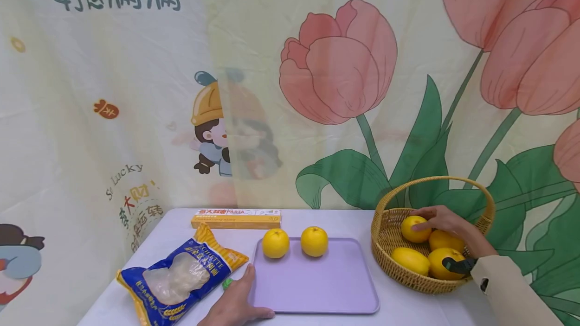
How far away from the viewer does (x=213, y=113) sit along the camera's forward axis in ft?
2.03

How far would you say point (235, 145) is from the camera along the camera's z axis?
2.183 feet

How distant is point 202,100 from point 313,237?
1.658ft

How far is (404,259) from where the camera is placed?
0.50 m

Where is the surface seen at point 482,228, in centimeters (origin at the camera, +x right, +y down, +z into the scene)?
(45.9, 17.4, 51.4)

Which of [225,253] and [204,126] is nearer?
[225,253]

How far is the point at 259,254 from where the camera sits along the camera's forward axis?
60.7cm

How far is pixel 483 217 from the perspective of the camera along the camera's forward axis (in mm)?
513

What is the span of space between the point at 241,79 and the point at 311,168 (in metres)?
0.35

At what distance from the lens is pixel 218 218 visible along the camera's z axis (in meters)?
0.69

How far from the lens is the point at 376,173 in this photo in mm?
724

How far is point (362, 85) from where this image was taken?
1.865ft

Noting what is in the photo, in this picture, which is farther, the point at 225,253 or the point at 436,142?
the point at 436,142

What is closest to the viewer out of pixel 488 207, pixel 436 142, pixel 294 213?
pixel 488 207

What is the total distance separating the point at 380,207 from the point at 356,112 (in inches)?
11.22

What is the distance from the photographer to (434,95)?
0.57 m

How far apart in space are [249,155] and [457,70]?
59.5 centimetres

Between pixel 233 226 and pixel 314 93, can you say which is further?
pixel 233 226

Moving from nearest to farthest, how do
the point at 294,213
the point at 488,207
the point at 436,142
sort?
1. the point at 488,207
2. the point at 436,142
3. the point at 294,213

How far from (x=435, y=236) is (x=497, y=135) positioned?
358 mm

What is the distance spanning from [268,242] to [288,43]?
540mm

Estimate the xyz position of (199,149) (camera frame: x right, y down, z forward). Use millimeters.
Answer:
(-279, -45, 674)

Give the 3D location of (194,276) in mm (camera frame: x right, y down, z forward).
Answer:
(-217, 285, 494)
